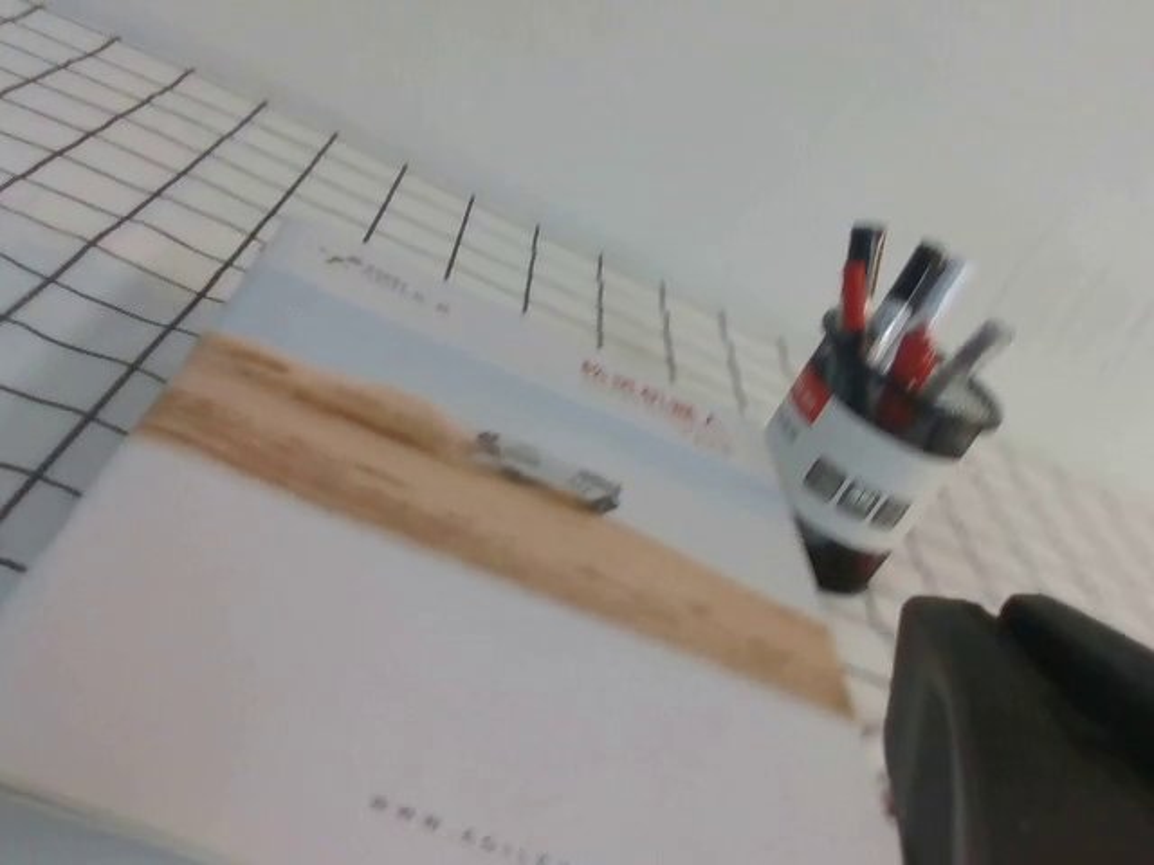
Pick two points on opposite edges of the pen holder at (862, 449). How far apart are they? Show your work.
Physical size ≈ 7.9 cm
Edge pixels: (771, 418), (930, 500)
Size in pixels = √((930 − 771)² + (500 − 418)²) = 179 px
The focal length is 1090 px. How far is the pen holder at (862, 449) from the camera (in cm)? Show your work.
Distance = focal length × physical size / size in pixels = 1090 × 7.9 / 179 = 48.1 cm
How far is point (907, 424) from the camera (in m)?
0.47
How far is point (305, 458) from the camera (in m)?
0.29
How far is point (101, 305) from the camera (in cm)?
43.5
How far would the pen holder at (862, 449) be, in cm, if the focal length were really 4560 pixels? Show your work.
Distance = focal length × physical size / size in pixels = 4560 × 7.9 / 179 = 201.3 cm
